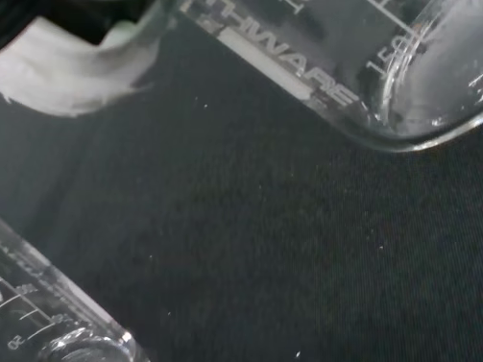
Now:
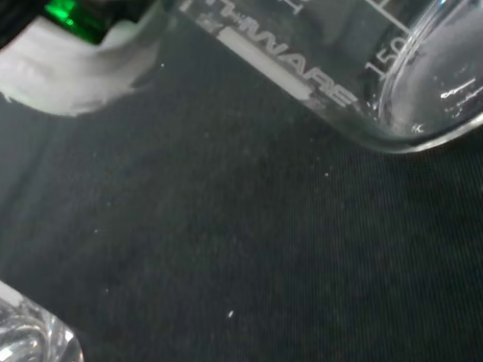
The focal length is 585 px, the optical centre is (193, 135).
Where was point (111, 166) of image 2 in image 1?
[160, 195]
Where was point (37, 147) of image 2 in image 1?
[72, 158]
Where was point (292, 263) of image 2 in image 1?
[356, 321]
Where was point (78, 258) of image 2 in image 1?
[132, 279]
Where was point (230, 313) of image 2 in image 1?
[298, 353]
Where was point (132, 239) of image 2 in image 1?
[190, 271]
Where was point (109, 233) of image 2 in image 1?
[165, 261]
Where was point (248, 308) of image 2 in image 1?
[315, 354]
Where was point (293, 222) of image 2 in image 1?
[355, 284]
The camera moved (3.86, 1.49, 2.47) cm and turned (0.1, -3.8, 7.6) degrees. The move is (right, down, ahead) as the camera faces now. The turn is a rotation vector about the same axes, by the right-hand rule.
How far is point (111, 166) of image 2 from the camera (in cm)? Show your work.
Match in image 1: (160, 195)
Lens distortion: small
Corrected for the turn = (160, 195) rotated by (-0.1, 3.8, -7.6) degrees = (207, 197)
Parallax in x = 207 - 111 = 96 px
Pixels from centre = 207 - 193 = 14 px
Depth = (focal length * move right - pixels from centre * move ahead) / parallax = (585 * 3.86 - 14 * 2.47) / 96 = (2258.1 - 34.58) / 96 = 2223.52 / 96 = 23.2 cm
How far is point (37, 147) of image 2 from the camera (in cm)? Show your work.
Match in image 1: (72, 158)
Lens distortion: small
Corrected for the turn = (72, 158) rotated by (-0.1, 3.8, -7.6) degrees = (116, 172)
Parallax in x = 116 - 37 = 79 px
Pixels from centre = 116 - 193 = -77 px
Depth = (focal length * move right - pixels from centre * move ahead) / parallax = (585 * 3.86 - (-77) * 2.47) / 79 = (2258.1 - (-190.19)) / 79 = 2448.29 / 79 = 31.0 cm
